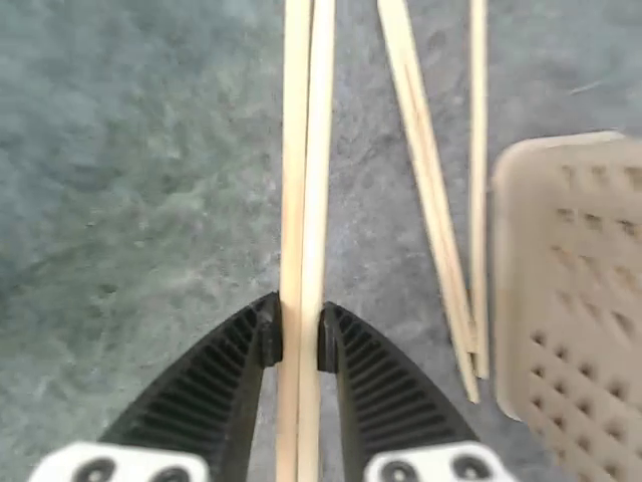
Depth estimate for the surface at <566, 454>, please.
I'd say 17.7 centimetres.
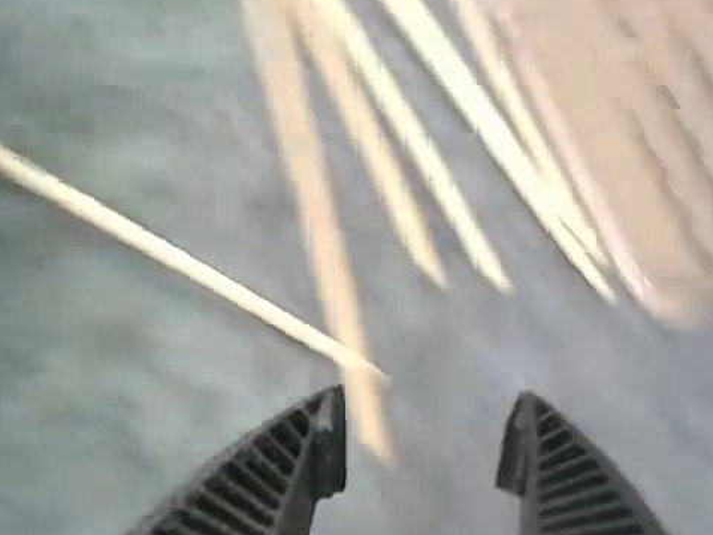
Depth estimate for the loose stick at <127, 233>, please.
I'd say 19.7 centimetres.
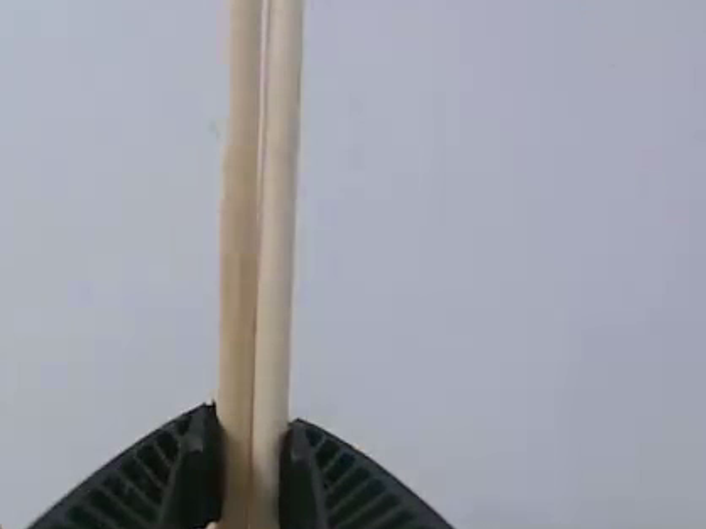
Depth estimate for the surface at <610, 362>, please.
I'd say 34.8 centimetres.
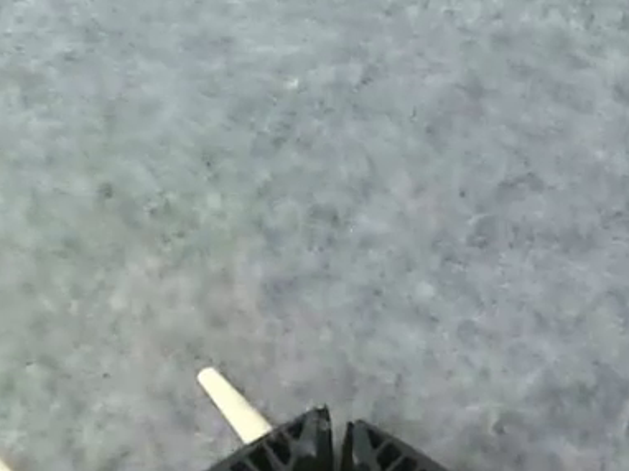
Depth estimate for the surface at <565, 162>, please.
I'd say 14.9 centimetres.
